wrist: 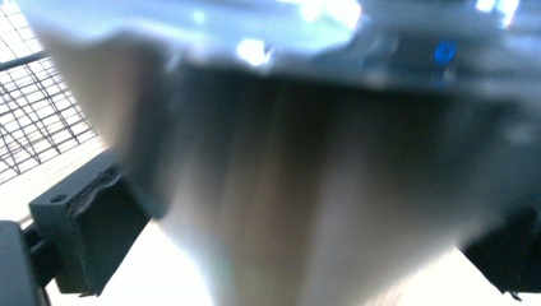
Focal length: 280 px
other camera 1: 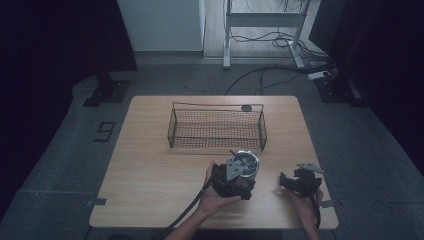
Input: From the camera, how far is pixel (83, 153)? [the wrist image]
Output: 20.5 cm.
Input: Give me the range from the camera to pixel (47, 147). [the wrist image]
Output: 20.7 cm.
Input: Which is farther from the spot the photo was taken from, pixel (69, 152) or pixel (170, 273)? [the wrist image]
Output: Pixel (69, 152).
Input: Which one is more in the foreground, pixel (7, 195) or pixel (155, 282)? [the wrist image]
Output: Pixel (155, 282).
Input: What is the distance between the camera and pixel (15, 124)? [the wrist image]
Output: 22.1 cm.
